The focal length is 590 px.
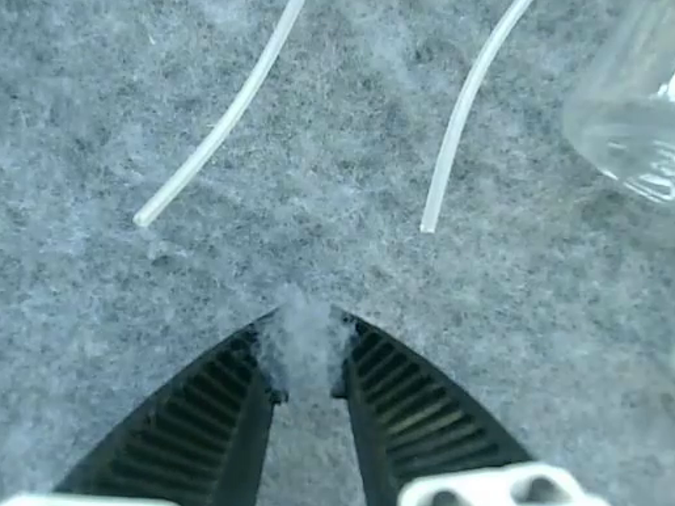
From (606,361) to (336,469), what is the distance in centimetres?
6.5

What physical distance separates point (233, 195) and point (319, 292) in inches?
1.19

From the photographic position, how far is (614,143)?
0.444 ft

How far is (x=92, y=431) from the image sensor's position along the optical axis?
138 millimetres

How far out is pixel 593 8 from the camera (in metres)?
0.137

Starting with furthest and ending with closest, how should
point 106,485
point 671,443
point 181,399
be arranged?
point 671,443
point 181,399
point 106,485

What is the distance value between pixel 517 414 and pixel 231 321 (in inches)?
2.67

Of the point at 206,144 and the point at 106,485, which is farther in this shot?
the point at 206,144

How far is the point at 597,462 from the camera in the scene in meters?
0.134

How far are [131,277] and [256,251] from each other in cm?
3.0

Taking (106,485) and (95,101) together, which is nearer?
(106,485)

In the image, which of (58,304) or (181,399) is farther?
(58,304)

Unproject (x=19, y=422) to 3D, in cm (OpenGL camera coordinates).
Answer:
(-7.5, -4.0, -13.8)

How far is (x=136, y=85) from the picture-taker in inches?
5.51

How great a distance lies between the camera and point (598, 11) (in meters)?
0.137

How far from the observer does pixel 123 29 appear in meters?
0.141

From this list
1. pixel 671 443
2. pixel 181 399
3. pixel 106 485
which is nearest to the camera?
pixel 106 485

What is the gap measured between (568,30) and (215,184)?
0.291 ft

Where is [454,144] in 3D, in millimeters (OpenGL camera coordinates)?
(27, 25, -137)

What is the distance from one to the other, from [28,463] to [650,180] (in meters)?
0.157

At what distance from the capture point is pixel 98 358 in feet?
0.453

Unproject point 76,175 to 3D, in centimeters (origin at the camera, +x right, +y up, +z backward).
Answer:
(-6.2, 1.9, -14.0)

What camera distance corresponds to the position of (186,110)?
13.9cm
